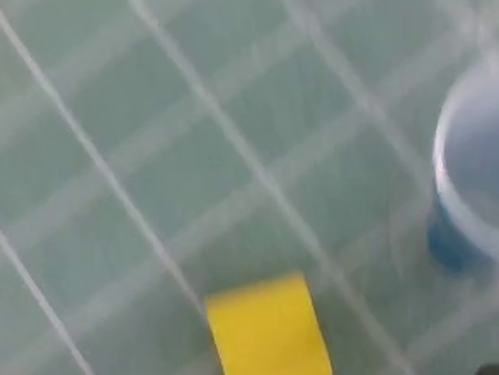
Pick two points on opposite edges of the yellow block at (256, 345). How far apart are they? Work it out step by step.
True size ≈ 3.5 cm
Edge pixels: (220, 356), (317, 329)
Size in pixels = √((317 - 220)² + (356 - 329)²) = 101 px
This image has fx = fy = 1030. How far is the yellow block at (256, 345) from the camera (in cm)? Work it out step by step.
Depth = focal length · true size / size in pixels = 1030 · 3.5 / 101 = 35.7 cm
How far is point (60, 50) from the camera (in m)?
0.429
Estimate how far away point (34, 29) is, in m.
0.432
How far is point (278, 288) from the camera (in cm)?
36.4
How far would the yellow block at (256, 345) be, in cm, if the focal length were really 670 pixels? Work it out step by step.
Depth = focal length · true size / size in pixels = 670 · 3.5 / 101 = 23.2 cm
